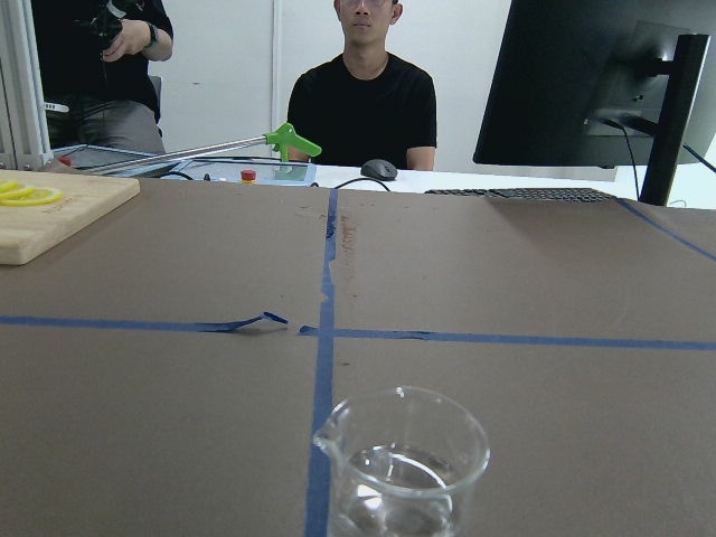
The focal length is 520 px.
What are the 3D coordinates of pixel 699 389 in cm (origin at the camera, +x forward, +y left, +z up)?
(30.7, -20.3, -7.3)

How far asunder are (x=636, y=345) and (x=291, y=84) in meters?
2.353

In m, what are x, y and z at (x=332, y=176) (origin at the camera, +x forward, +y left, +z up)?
(1.268, 0.065, 0.222)

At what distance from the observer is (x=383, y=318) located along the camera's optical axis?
0.364m

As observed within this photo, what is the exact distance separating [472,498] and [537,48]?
2.170 feet

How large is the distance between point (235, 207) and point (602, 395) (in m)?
0.435

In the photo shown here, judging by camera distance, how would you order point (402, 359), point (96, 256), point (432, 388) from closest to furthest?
1. point (432, 388)
2. point (402, 359)
3. point (96, 256)

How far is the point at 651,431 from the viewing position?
0.268 metres

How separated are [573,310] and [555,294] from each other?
0.092 ft

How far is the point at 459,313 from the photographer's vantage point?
0.380 m

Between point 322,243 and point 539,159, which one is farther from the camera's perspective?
point 539,159

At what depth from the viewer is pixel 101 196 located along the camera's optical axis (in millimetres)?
535

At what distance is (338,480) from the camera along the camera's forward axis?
221 mm

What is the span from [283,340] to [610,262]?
0.350 metres

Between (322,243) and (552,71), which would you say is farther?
(552,71)

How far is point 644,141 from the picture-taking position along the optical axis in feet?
2.830

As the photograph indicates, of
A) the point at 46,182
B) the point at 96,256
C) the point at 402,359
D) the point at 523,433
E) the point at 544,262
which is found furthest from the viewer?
the point at 46,182

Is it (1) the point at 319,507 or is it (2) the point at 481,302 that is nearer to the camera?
(1) the point at 319,507

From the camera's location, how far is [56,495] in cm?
20.4

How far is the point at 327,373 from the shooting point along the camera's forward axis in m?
0.297

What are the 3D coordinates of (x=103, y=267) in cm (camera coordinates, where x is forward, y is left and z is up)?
(41.3, 20.4, -0.1)

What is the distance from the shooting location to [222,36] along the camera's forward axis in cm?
236.3

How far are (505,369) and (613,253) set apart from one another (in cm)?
29.4
